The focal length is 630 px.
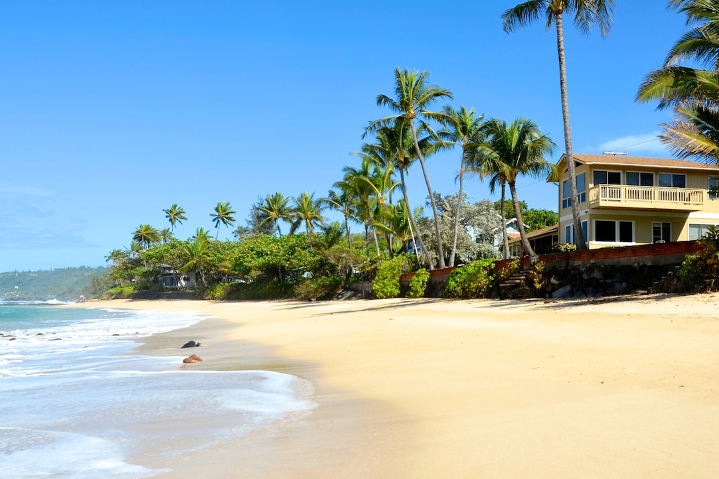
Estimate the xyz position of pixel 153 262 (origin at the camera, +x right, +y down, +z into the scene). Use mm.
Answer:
(-24419, 2712, 75595)

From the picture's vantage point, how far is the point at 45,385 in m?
9.19

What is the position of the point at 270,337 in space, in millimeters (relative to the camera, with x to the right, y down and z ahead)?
(-2367, 2607, 16924)

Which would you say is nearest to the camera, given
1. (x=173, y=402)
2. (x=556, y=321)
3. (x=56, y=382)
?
(x=173, y=402)

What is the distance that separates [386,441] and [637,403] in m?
2.27

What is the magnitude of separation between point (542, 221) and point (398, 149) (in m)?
25.7

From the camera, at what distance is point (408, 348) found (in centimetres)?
1112

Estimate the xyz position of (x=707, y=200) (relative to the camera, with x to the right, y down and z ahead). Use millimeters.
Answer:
(17338, -1967, 31090)

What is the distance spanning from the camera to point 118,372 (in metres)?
10.5

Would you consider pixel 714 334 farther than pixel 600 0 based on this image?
No

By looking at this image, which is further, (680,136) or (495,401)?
(680,136)

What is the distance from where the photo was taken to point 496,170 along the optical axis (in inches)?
1178

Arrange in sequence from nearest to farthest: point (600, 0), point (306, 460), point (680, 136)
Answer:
point (306, 460) < point (680, 136) < point (600, 0)

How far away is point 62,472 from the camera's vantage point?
4.71 meters

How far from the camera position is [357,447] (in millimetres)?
4956

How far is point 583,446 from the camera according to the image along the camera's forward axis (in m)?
4.43

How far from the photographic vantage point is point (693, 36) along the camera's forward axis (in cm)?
1824

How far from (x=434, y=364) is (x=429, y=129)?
2720 cm

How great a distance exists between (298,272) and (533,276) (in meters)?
33.0

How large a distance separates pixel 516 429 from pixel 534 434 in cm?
22

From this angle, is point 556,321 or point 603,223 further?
point 603,223

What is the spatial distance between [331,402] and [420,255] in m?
37.0

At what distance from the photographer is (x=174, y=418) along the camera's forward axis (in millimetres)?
6444
